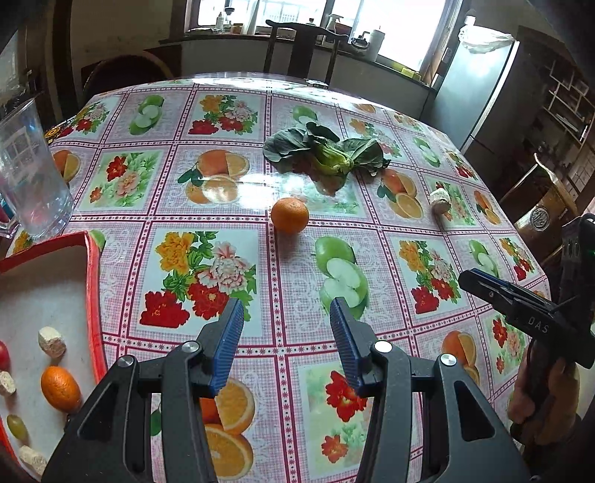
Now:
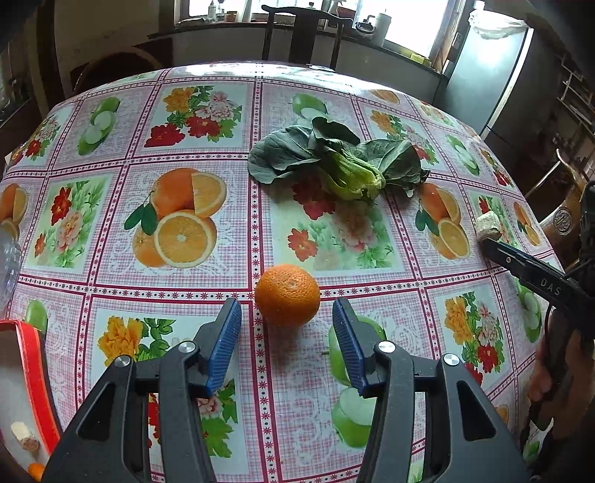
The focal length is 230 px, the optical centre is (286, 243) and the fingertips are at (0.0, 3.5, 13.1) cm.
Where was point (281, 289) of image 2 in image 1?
[287, 206]
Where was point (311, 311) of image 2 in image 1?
[304, 221]
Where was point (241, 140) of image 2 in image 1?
[257, 135]
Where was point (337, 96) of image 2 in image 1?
[325, 107]
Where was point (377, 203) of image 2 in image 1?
[348, 178]
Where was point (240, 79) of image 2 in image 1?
[256, 92]
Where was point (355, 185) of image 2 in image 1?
[332, 163]
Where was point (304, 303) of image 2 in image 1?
[300, 215]
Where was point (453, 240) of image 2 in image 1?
[408, 207]
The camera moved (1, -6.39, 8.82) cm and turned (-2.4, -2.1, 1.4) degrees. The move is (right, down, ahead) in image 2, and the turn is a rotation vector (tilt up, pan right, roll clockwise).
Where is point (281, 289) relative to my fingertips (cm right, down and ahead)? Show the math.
In image 1: (287, 206)
Lens distortion: small
Without the rotation = (287, 206) rotated by (2.4, 2.1, -1.4) degrees = (294, 196)
Shift in y = 196 - 289 = -93 px
Pixels from centre = 196 - 243 = -47 px
Depth = (focal length · move down - pixels from centre · move ahead) / shift = (230 · (-6.39) - (-47) · 8.82) / (-93) = (-1469.7 - (-414.54)) / (-93) = -1055.16 / (-93) = 11.3 cm
Right of the camera = (x - centre x) · depth / focal length = (281 - 286) · 11.3 / 230 = -0.2 cm
Down from the camera = (y - centre y) · depth / focal length = (289 - 243) · 11.3 / 230 = 2.3 cm
Offset = (right, down, depth) - fingertips = (-0.2, 2.3, 11.3) - (0.0, 3.5, 13.1) = (-0.2, -1.2, -1.8) cm
Would the fingertips close on that exact spot? maybe
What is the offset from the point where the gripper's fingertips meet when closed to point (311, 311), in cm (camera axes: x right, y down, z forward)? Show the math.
In image 1: (304, 221)
Lens distortion: small
Without the rotation = (304, 221) rotated by (2.4, 2.1, -1.4) degrees = (312, 211)
Shift in y = 211 - 311 = -100 px
Pixels from centre = 211 - 243 = -32 px
Depth = (focal length · move down - pixels from centre · move ahead) / shift = (230 · (-6.39) - (-32) · 8.82) / (-100) = (-1469.7 - (-282.24)) / (-100) = -1187.46 / (-100) = 11.9 cm
Right of the camera = (x - centre x) · depth / focal length = (311 - 286) · 11.9 / 230 = 1.3 cm
Down from the camera = (y - centre y) · depth / focal length = (311 - 243) · 11.9 / 230 = 3.5 cm
Offset = (right, down, depth) - fingertips = (1.3, 3.5, 11.9) - (0.0, 3.5, 13.1) = (1.3, 0.0, -1.2) cm
Would the fingertips close on that exact spot? yes
